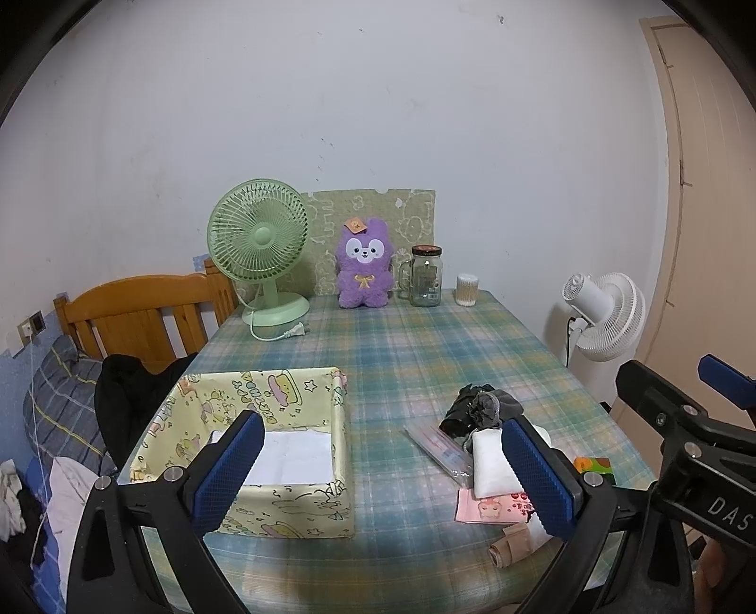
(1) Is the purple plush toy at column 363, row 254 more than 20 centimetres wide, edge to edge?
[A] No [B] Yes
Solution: [A] No
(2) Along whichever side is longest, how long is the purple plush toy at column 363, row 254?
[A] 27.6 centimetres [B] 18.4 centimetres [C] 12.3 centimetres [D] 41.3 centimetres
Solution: [B] 18.4 centimetres
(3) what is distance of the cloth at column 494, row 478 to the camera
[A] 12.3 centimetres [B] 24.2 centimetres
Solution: [B] 24.2 centimetres
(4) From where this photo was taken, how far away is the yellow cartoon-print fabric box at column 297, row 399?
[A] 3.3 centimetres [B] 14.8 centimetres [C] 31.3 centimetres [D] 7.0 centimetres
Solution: [C] 31.3 centimetres
